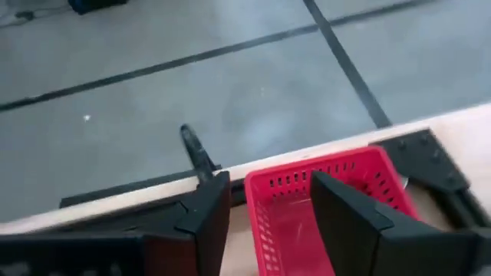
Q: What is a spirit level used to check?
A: Whether a surface is level or plumb
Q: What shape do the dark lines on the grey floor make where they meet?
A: A cross shape
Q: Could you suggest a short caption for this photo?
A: Robot gripper reaching over a tabletop
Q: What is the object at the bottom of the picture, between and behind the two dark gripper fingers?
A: It is a red plastic basket with small holes in its sides.
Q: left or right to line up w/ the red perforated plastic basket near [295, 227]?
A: right
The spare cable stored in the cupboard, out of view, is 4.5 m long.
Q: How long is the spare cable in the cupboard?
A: 4.5 m
